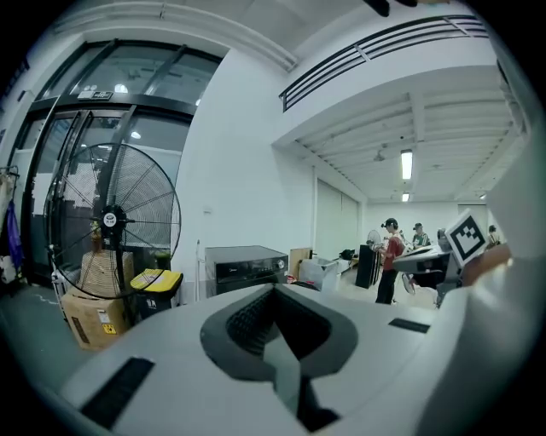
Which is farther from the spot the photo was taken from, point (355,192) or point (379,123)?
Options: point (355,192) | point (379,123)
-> point (355,192)
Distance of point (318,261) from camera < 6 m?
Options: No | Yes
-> Yes
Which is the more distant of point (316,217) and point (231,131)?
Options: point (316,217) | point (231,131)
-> point (316,217)
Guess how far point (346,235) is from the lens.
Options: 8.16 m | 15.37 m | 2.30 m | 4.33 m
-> 4.33 m
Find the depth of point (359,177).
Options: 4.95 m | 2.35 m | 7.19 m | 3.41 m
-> 3.41 m
